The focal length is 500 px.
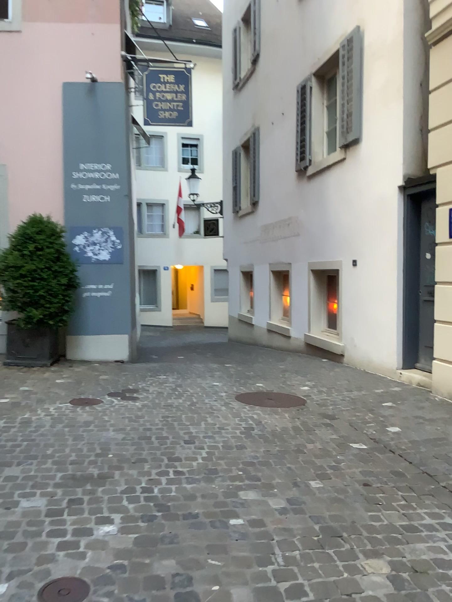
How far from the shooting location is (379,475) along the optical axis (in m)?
3.04

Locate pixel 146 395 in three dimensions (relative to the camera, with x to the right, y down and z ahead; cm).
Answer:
(-78, 99, 491)

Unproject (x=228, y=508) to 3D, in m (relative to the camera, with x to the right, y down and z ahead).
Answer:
(0.02, 1.09, 2.55)

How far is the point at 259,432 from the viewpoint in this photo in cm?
378

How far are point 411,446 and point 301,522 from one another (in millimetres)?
1453

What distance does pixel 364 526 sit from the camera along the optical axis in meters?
2.42

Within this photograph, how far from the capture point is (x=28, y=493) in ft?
8.54

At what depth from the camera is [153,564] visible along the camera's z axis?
6.67ft

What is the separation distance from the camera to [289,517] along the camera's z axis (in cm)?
248

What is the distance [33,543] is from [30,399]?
255 cm

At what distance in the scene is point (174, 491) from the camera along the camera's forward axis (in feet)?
8.85

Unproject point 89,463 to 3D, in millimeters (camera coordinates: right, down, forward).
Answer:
(-821, 1024, 3018)

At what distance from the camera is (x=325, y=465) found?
315cm

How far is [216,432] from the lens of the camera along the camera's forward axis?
3750mm
